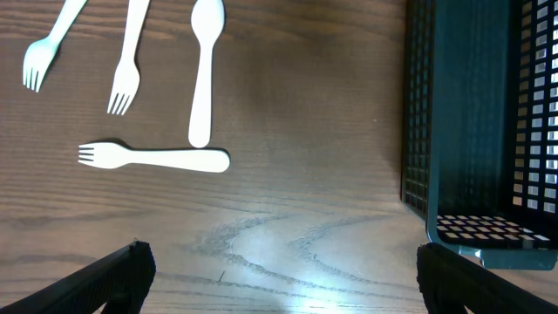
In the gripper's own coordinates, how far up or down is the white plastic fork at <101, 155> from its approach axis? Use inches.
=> Down: 2.2 inches
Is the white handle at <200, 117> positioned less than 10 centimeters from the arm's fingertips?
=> No
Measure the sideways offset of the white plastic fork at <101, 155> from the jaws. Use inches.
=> Left: 7.4 inches
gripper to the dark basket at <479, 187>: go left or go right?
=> Right
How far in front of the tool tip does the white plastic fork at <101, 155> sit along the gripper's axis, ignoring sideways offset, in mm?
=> 194 millimeters
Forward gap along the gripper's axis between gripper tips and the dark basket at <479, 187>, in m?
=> 0.178 meters
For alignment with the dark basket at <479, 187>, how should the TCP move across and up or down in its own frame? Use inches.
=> Right: 8.2 inches and down: 3.3 inches
